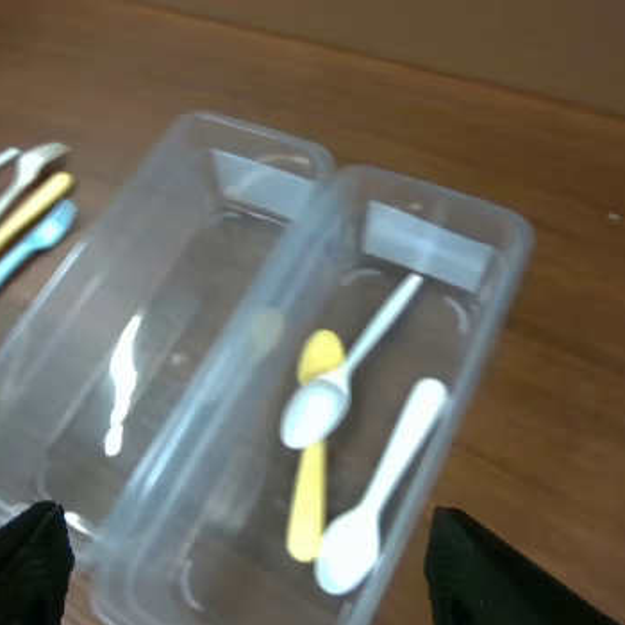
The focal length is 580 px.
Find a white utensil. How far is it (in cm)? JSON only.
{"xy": [349, 550], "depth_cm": 36.8}
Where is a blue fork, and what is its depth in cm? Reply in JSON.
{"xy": [43, 238], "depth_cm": 53.4}
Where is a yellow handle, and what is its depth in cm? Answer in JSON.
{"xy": [50, 190], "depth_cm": 55.8}
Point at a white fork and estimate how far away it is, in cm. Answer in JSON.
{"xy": [47, 152], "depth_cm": 57.8}
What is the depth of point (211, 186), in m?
0.493
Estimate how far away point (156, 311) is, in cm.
48.1
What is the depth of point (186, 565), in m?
0.386
